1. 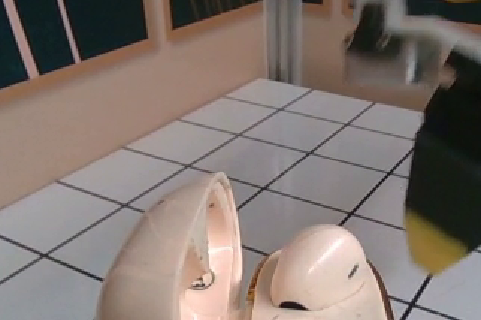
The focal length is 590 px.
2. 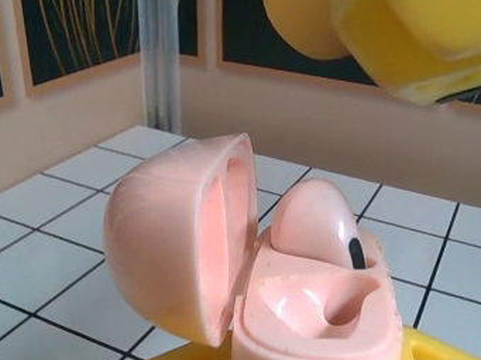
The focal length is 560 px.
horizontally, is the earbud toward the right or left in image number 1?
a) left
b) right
b)
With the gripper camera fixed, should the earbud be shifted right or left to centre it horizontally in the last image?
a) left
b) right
a)
